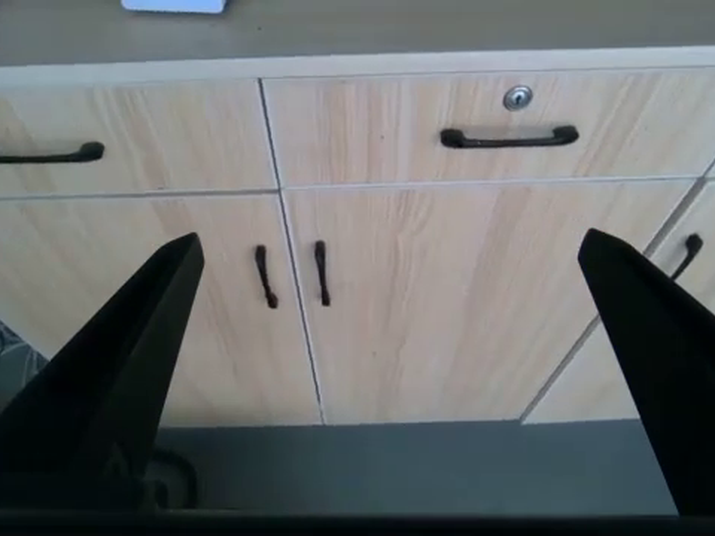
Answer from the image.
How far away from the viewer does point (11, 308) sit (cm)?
~67.1 cm
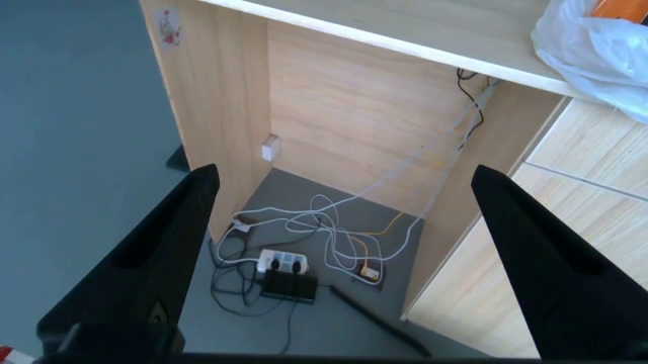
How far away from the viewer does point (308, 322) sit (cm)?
~112.1 cm
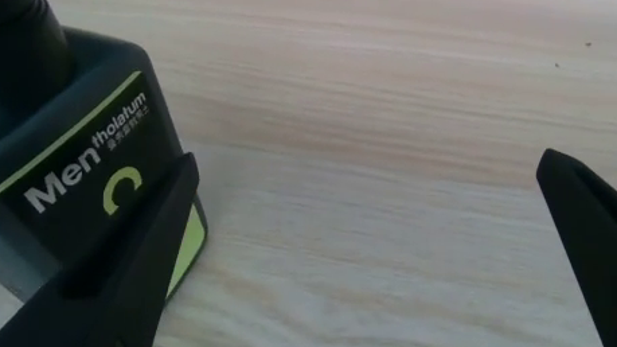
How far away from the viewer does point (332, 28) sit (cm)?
~29.4 cm
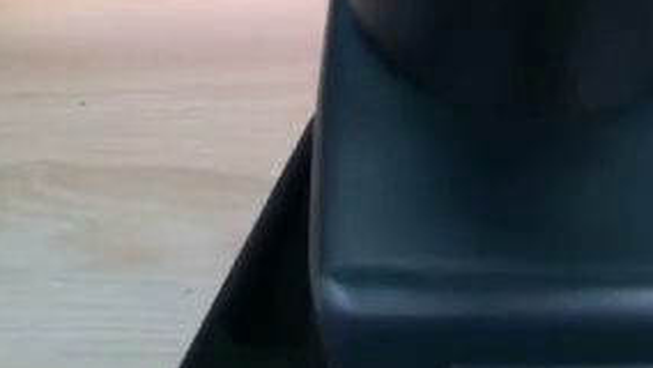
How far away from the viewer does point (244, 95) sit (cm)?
~39.2 cm
